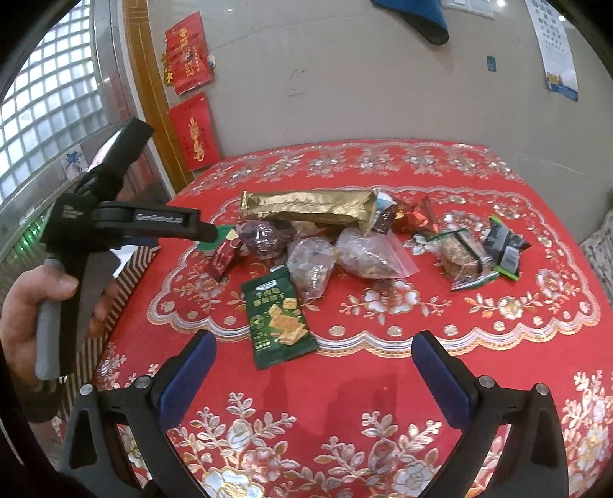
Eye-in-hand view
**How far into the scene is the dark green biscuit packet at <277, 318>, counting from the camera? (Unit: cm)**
19.7 centimeters.

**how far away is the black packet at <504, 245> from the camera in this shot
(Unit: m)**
0.186 meters.

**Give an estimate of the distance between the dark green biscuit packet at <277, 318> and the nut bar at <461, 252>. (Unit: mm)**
183 millimeters.

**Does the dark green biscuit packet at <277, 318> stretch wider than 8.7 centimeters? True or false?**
False.

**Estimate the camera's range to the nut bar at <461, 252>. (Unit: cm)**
19.6 centimeters.

